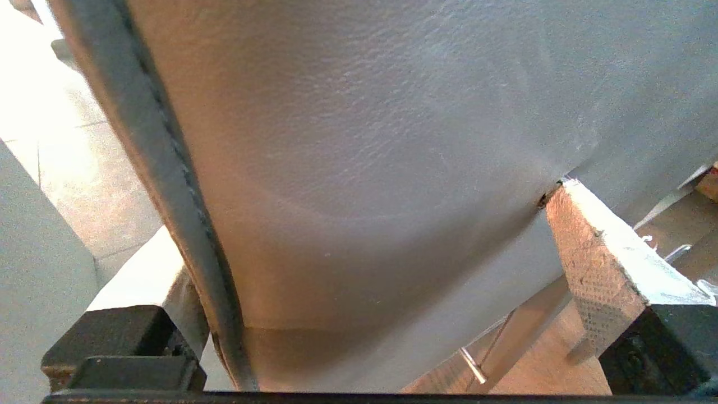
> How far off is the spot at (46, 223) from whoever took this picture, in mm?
601 millimeters.
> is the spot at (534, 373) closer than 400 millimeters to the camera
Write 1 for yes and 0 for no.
0
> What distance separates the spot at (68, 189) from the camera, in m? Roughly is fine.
0.98 meters.
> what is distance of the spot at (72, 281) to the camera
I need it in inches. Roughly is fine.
25 inches.
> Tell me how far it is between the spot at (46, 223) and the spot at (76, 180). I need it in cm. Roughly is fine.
50 centimeters.
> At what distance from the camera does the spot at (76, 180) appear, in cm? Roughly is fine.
101 centimeters.
